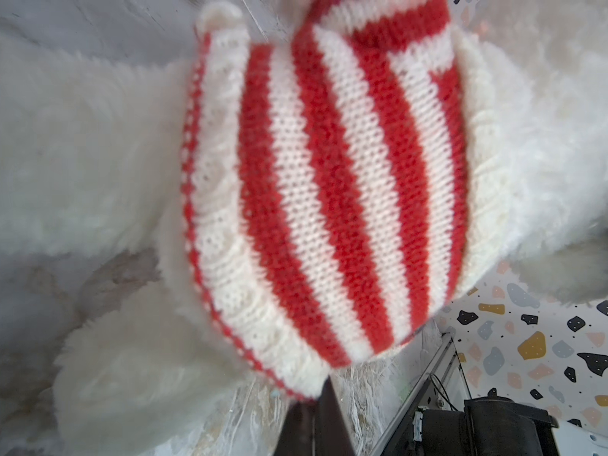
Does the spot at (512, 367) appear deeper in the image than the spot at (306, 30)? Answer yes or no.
Yes
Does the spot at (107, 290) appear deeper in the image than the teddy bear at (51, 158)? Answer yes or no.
Yes
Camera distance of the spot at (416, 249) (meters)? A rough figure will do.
0.07 m
